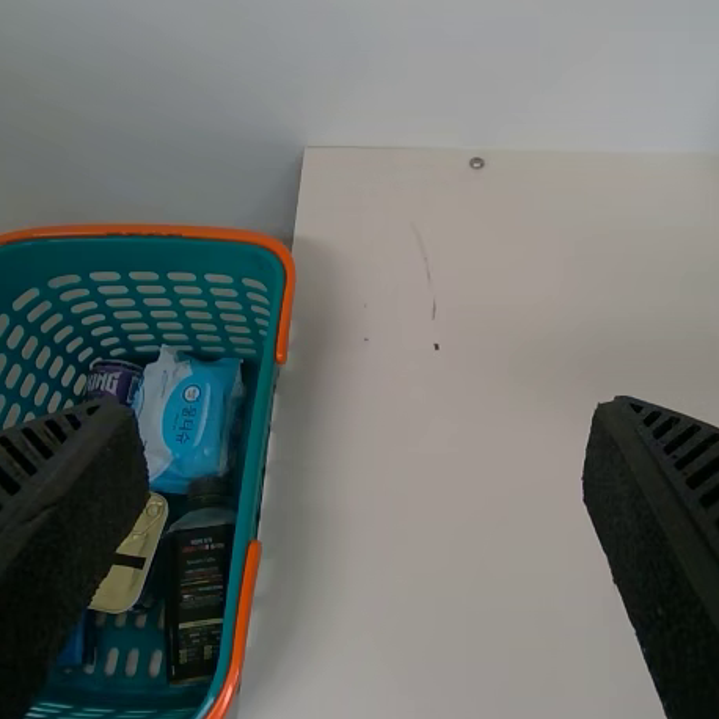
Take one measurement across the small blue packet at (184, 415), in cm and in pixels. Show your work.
Actual size ≈ 12.9 cm
Edges: (172, 491), (194, 360)
Apparent size = √((194 - 172)² + (491 - 360)²) = 133 px
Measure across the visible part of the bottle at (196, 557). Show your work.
Actual size ≈ 16.4 cm
Edges: (182, 681), (206, 477)
Apparent size = √((206 - 182)² + (681 - 477)²) = 205 px
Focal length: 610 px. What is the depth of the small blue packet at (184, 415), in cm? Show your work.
Depth = focal length · actual size / apparent size = 610 · 12.9 / 133 = 59.2 cm
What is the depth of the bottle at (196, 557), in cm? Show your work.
Depth = focal length · actual size / apparent size = 610 · 16.4 / 205 = 48.8 cm
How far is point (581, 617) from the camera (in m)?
0.407
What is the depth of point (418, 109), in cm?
56.3
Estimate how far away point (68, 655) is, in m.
0.501
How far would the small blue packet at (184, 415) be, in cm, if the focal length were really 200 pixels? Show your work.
Depth = focal length · actual size / apparent size = 200 · 12.9 / 133 = 19.4 cm
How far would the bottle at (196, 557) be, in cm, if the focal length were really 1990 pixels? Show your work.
Depth = focal length · actual size / apparent size = 1990 · 16.4 / 205 = 159.2 cm
